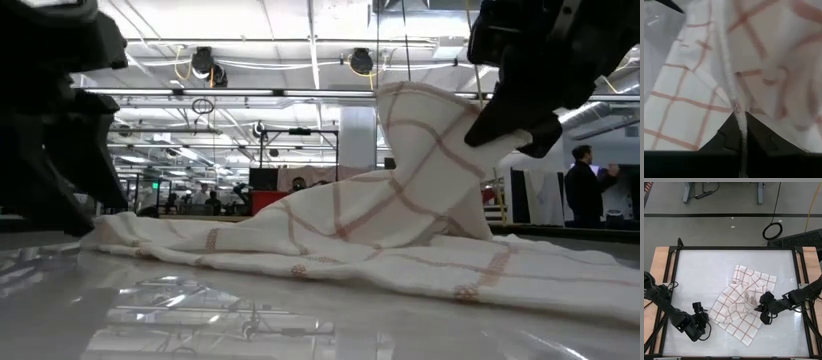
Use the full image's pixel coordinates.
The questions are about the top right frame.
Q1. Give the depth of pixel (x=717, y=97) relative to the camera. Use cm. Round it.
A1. 22 centimeters

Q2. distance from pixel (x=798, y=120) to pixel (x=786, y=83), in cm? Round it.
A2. 5 centimeters

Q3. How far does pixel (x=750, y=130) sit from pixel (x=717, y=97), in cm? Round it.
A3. 15 centimeters

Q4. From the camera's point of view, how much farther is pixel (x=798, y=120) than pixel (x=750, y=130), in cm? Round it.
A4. 11 centimeters

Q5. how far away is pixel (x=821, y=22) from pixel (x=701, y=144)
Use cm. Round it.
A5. 23 centimeters

